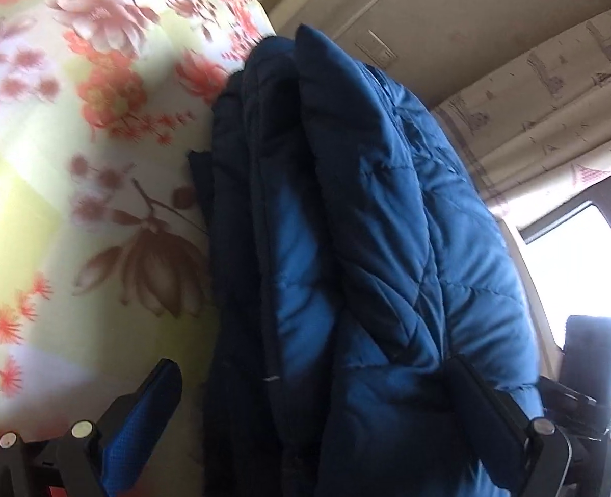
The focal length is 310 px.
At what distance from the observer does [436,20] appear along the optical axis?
91.6 centimetres

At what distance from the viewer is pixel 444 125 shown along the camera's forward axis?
99.7cm

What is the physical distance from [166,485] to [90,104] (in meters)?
0.178

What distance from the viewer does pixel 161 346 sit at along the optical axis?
11.3 cm

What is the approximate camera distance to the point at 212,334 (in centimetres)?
13.3

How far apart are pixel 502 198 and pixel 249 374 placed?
0.845 metres

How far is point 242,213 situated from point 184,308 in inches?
1.96

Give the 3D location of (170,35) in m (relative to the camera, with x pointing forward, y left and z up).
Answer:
(0.193, 0.107, 0.172)

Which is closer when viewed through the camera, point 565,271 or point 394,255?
point 394,255

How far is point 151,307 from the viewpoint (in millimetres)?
119

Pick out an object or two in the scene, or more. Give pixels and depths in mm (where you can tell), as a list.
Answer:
- floral bed (33, 169)
- blue padded jacket (365, 271): 96 mm

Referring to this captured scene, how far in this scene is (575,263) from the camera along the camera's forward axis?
90.9 centimetres

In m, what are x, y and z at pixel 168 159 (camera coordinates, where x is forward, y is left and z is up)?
(0.165, 0.079, 0.052)

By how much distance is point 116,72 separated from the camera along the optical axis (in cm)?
14.0

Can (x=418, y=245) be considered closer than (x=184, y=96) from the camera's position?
Yes

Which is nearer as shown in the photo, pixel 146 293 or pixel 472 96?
pixel 146 293

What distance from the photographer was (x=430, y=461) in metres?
0.075

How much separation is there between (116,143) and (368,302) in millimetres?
147
